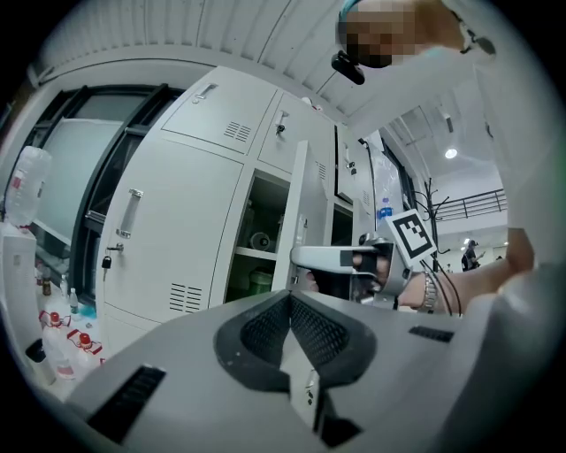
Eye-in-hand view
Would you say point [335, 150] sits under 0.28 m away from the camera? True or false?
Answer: False
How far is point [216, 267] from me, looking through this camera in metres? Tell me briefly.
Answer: Relative to the camera, point [216, 267] sits at a depth of 0.265 m.
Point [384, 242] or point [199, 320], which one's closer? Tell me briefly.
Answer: Of point [199, 320] and point [384, 242], the camera is closer to point [199, 320].
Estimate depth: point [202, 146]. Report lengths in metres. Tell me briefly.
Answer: The range from the camera to point [202, 146] is 0.281 m.
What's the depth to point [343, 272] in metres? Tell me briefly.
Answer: Point [343, 272] is at a depth of 0.139 m.
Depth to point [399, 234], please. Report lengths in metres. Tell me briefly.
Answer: Point [399, 234] is at a depth of 0.129 m.
